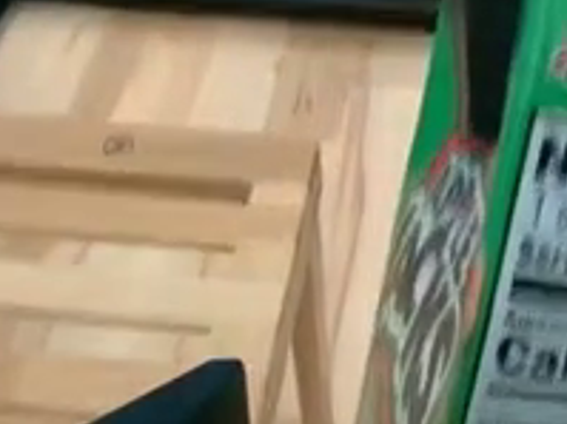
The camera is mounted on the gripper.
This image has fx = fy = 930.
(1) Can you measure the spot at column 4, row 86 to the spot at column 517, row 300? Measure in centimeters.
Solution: About 51.3cm
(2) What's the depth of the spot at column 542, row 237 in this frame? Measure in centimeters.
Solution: About 8.0cm
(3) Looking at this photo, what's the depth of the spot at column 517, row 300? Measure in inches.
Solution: About 3.3in
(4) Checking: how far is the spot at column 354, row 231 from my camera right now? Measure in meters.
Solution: About 0.467m
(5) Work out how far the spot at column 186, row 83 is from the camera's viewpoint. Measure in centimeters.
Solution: About 55.4cm
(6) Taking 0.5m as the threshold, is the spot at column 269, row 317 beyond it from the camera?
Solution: No
